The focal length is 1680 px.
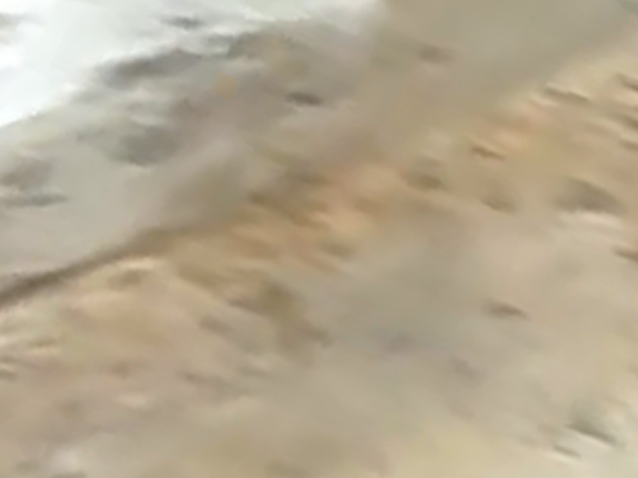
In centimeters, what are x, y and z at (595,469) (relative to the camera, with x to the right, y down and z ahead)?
(10.7, 8.9, 64.7)

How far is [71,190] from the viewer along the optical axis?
0.699 meters

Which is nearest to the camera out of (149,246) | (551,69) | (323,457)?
(323,457)

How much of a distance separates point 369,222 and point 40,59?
0.164m

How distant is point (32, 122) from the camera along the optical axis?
66.5 centimetres

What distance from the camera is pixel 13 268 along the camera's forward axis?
2.326 feet

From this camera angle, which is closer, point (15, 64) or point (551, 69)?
point (15, 64)

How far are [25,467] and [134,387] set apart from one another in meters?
0.056

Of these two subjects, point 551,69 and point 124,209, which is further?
point 551,69

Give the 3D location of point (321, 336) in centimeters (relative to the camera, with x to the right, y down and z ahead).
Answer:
(0.1, 4.0, 68.7)

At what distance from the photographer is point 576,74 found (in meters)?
0.825

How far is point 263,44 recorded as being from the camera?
2.359 ft

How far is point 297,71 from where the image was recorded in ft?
2.393

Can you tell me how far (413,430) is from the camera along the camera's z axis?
663mm

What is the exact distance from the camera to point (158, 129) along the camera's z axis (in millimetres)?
712

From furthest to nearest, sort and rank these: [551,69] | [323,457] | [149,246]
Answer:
[551,69] > [149,246] > [323,457]

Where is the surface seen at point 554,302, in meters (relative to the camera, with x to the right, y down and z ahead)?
(0.101, 0.027, 0.719)

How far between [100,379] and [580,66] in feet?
0.972

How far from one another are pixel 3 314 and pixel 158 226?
0.249ft

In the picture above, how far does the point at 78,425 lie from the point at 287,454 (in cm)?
8.8

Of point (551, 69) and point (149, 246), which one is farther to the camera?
point (551, 69)

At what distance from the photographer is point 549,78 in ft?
2.711
